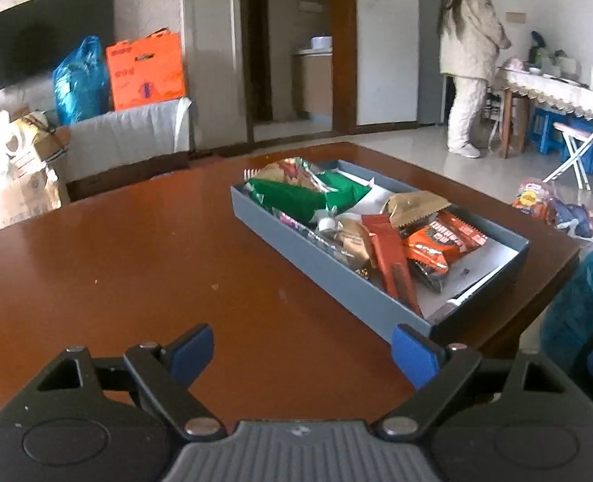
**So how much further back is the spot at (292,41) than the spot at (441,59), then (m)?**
About 1.29 meters further away.

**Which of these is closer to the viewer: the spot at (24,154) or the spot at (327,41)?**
The spot at (24,154) is closer to the camera.

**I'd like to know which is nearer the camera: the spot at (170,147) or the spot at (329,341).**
It looks like the spot at (329,341) is nearer.

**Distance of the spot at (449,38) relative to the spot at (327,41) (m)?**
About 1.42 meters, straight-line.

